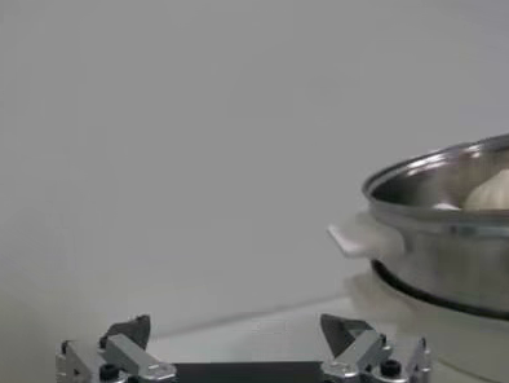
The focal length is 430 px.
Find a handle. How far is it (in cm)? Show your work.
Location: (367, 238)
Edges: (335, 242), (397, 230)
Size in pixels = √((397 - 335)² + (242 - 230)²) = 63 px
Physical size ≈ 4.8 cm
Distance from the camera = focal length × physical size / size in pixels = 430 × 4.8 / 63 = 32.8 cm
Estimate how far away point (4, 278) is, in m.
0.707
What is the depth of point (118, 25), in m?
0.599
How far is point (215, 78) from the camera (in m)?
0.614
